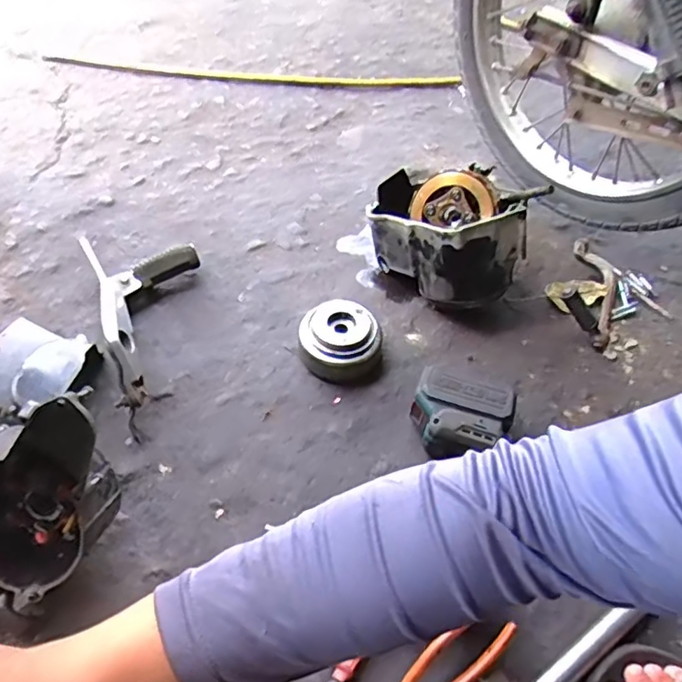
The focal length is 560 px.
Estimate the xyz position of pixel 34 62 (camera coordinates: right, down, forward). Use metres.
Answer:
(-0.642, -0.584, 1.178)

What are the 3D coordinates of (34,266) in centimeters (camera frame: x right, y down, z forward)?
(-45.6, -11.1, 83.6)

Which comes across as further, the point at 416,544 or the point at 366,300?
the point at 366,300

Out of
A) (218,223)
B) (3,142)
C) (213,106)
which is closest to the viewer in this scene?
(218,223)

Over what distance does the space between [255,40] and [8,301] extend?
2.727 feet

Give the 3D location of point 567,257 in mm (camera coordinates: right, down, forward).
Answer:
(354, -131, 880)

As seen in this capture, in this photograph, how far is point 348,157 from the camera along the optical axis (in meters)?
1.05

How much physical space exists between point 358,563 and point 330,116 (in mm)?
1002

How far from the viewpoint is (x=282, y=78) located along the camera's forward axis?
45.25 inches

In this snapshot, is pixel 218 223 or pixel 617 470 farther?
pixel 218 223

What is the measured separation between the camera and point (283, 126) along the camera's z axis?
1082mm

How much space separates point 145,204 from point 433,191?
49.1 cm

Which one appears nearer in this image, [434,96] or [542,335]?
[542,335]

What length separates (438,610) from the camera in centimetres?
26.7

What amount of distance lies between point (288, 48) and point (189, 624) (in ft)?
4.16

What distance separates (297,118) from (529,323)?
2.003 feet

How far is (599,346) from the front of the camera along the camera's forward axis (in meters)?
0.79

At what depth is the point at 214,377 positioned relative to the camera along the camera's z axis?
2.395 feet

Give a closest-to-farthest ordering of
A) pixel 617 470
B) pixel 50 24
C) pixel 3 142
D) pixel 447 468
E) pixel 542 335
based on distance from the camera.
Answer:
pixel 617 470
pixel 447 468
pixel 542 335
pixel 3 142
pixel 50 24

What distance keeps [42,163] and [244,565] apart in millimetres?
949

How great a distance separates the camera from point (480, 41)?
886 mm

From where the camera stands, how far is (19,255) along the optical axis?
0.85m

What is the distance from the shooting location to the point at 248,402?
27.64 inches
